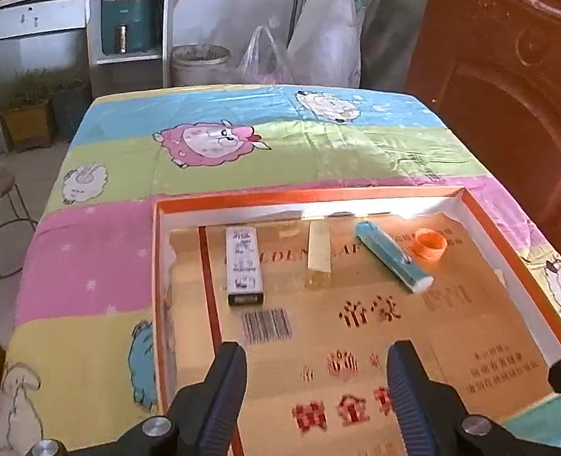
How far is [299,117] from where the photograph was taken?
0.514 m

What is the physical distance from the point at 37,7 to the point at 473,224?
164.6 centimetres

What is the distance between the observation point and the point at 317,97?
573mm

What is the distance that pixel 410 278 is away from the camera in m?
0.291

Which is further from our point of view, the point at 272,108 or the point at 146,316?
the point at 272,108

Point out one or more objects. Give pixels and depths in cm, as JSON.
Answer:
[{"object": "shallow orange-rimmed box", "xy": [546, 309], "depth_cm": 26.4}, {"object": "teal tube box", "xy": [395, 258], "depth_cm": 30.7}, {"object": "orange cap", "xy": [430, 247], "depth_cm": 33.9}, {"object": "gold box", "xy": [321, 258], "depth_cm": 29.0}, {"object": "colourful sheep-print cloth", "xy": [222, 144], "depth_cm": 44.5}, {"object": "black-and-white long box", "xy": [245, 266], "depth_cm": 28.4}]

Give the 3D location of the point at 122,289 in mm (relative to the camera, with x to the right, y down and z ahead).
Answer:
(-122, 45, 278)

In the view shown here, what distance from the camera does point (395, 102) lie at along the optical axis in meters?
0.608

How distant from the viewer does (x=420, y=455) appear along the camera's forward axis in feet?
0.243

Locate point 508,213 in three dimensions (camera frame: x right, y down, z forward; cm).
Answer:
(26.9, -2.1, 40.7)

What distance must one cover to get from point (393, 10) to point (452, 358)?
5.115 ft

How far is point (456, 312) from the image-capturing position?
0.282 m

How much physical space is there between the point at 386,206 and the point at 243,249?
0.149 meters

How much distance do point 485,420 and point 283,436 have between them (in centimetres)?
16.4

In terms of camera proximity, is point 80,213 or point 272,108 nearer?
point 80,213

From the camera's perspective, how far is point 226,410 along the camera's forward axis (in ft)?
0.307

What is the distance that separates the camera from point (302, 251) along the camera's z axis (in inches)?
12.65

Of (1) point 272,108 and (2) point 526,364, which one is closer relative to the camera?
(2) point 526,364
